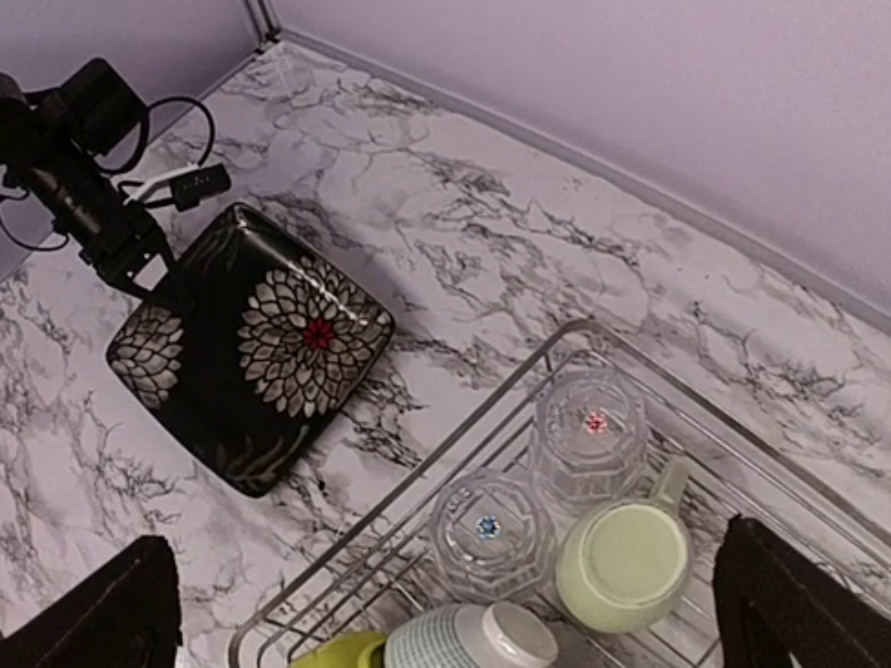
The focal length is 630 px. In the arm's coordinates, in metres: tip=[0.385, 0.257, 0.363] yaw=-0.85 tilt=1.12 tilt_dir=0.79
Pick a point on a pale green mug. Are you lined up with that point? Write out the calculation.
Pale green mug: at (623, 564)
Going straight down, the gripper lands at: (507, 636)
Offset right in the image ≈ 0.061 m
Offset up in the image ≈ 0.032 m
Image right, in the arm's axes = (cos(yaw), sin(yaw)) = (cos(-0.85), sin(-0.85)) = (0.660, -0.751)
Image up, in the arm's axes = (-sin(yaw), cos(yaw)) = (0.751, 0.660)
Move = offset right · image right + offset up · image up = 0.061 · (0.660, -0.751) + 0.032 · (0.751, 0.660) = (0.064, -0.025) m
Target = tip + move = (0.385, 0.257) + (0.064, -0.025) = (0.449, 0.232) m
Length of the move = √(0.064² + (-0.025)²) = 0.069 m
Lined up (within 0.02 m)? 0.069 ≥ 0.02, so no
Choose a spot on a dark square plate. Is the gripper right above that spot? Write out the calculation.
Dark square plate: at (251, 376)
Going straight down, the gripper lands at: (507, 636)
Offset right in the image ≈ -0.200 m
Offset up in the image ≈ 0.205 m
Image right, in the arm's axes = (cos(yaw), sin(yaw)) = (cos(-0.85), sin(-0.85)) = (0.660, -0.751)
Image up, in the arm's axes = (-sin(yaw), cos(yaw)) = (0.751, 0.660)
Move = offset right · image right + offset up · image up = -0.200 · (0.660, -0.751) + 0.205 · (0.751, 0.660) = (0.022, 0.285) m
Target = tip + move = (0.385, 0.257) + (0.022, 0.285) = (0.407, 0.542) m
Length of the move = √(0.022² + 0.285²) = 0.286 m
Lined up (within 0.02 m)? 0.286 ≥ 0.02, so no
